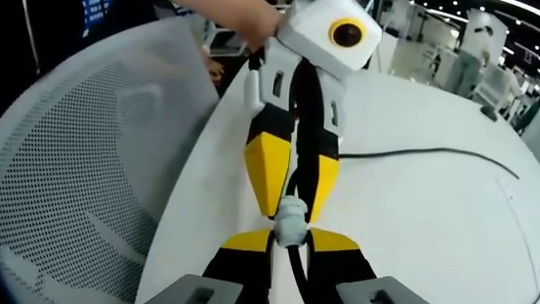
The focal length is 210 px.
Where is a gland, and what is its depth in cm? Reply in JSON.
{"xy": [292, 220], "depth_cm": 10.9}
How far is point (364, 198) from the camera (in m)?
0.22
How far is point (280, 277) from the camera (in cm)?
14.2
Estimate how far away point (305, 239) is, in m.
0.10
